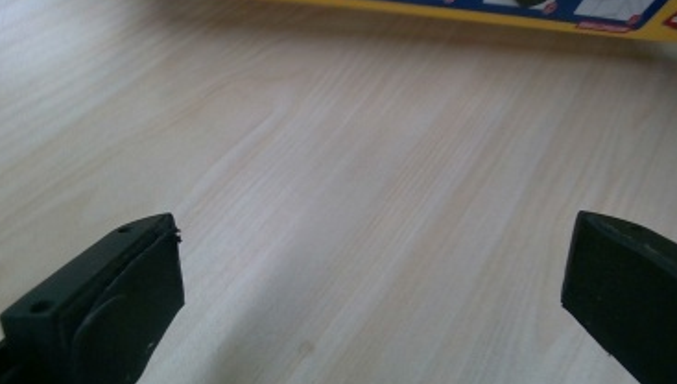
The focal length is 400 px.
point (593, 307) range from camera - 8.4 cm
real distance point (593, 307) to point (500, 60) - 19.6 cm
Distance (point (130, 192), point (519, 65)) - 22.5 cm
